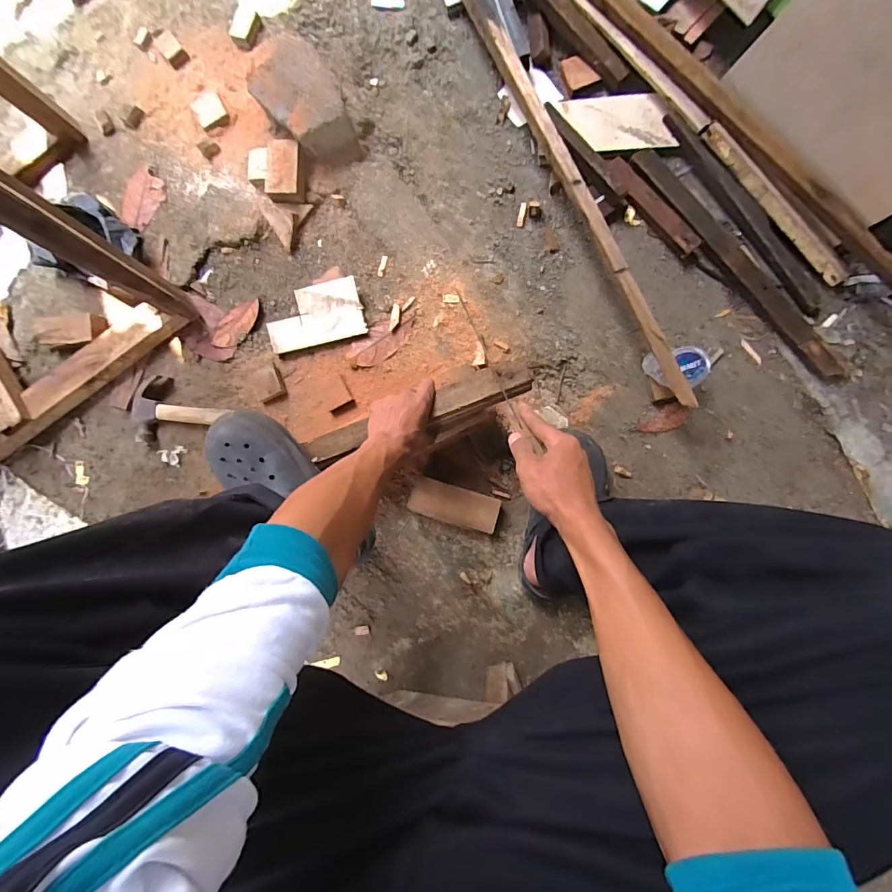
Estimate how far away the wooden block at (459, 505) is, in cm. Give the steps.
Edges: (410, 493), (498, 519)
True size ≈ 15.6 cm
Apparent size = sqrt((498 - 410)^2 + (519 - 493)^2) = 92 px
Focal length ≈ 430 px
Depth = focal length * true size / apparent size = 430 * 15.6 / 92 = 72.9 cm
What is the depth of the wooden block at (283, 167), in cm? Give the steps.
Edges: (283, 139), (283, 201)
True size ≈ 11.5 cm
Apparent size = 201 - 139 = 62 px
Depth = focal length * true size / apparent size = 430 * 11.5 / 62 = 79.8 cm
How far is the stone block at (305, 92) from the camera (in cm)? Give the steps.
Edges: (261, 44), (358, 159)
True size ≈ 26.9 cm
Apparent size = sqrt((358 - 261)^2 + (159 - 44)^2) = 150 px
Depth = focal length * true size / apparent size = 430 * 26.9 / 150 = 77.1 cm
